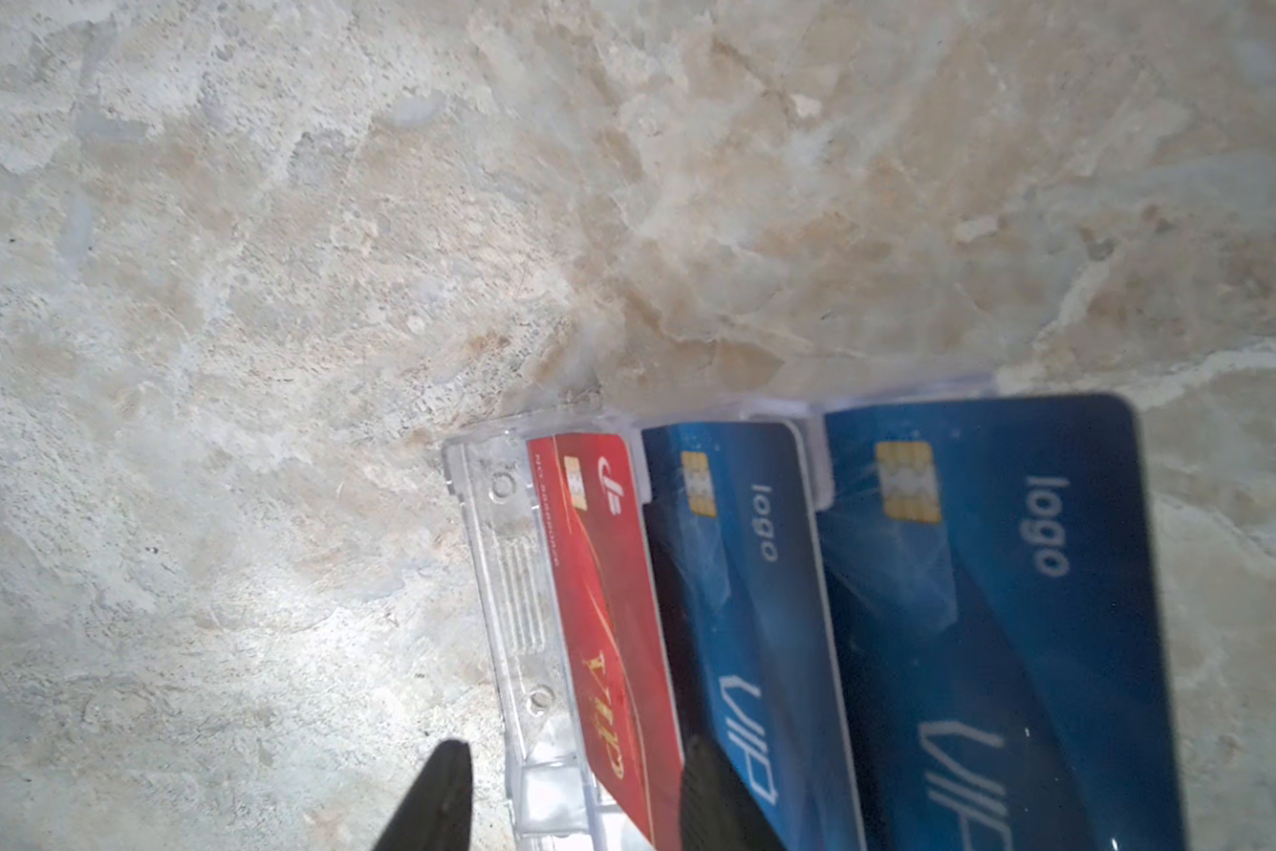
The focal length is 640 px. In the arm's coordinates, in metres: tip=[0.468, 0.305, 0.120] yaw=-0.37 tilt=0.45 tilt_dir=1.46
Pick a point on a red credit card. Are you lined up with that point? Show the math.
Red credit card: pixel (580, 468)
Going straight down, the gripper lands at: (587, 634)
Error right in the image: about -0.001 m
Error up in the image: about 0.037 m
Image right, in the arm's axes = (cos(yaw), sin(yaw)) = (cos(-0.37), sin(-0.37)) = (0.932, -0.362)
Image up, in the arm's axes = (-sin(yaw), cos(yaw)) = (0.362, 0.932)
Move = error right * image right + error up * image up = -0.001 * (0.932, -0.362) + 0.037 * (0.362, 0.932) = (0.012, 0.035) m
New position = tip + move = (0.468, 0.305) + (0.012, 0.035) = (0.480, 0.340) m
Distance to move = sqrt(0.012^2 + 0.035^2) = 0.037 m
Lined up (within 0.02 m)? 0.037 >= 0.02, so no
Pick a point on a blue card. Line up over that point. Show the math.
Blue card: pixel (733, 535)
Going straight down, the gripper lands at: (587, 634)
Error right in the image: about 0.028 m
Error up in the image: about 0.030 m
Image right, in the arm's axes = (cos(yaw), sin(yaw)) = (cos(-0.37), sin(-0.37)) = (0.932, -0.362)
Image up, in the arm's axes = (-sin(yaw), cos(yaw)) = (0.362, 0.932)
Move = error right * image right + error up * image up = 0.028 * (0.932, -0.362) + 0.030 * (0.362, 0.932) = (0.037, 0.018) m
New position = tip + move = (0.468, 0.305) + (0.037, 0.018) = (0.505, 0.323) m
Distance to move = sqrt(0.037^2 + 0.018^2) = 0.041 m
Lined up to begin with (within 0.02 m)? 0.041 >= 0.02, so no
